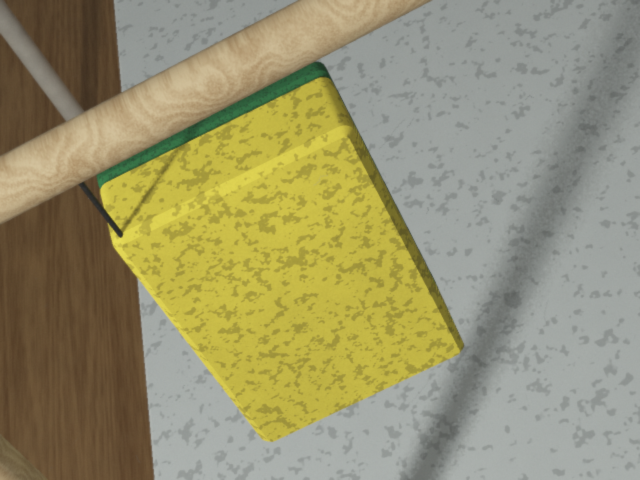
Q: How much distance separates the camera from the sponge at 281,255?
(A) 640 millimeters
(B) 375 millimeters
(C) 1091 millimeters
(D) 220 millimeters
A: B
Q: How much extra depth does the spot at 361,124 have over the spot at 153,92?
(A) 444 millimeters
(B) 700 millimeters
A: A
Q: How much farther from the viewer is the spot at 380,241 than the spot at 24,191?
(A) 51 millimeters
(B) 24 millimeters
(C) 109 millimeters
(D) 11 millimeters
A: A
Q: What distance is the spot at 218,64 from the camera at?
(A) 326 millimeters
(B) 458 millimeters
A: A
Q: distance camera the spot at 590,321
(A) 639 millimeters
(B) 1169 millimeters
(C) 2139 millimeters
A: A
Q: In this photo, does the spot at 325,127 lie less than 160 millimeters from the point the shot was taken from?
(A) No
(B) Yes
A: A
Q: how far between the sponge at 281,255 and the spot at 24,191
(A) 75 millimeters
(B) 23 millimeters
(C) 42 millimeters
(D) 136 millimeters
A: A
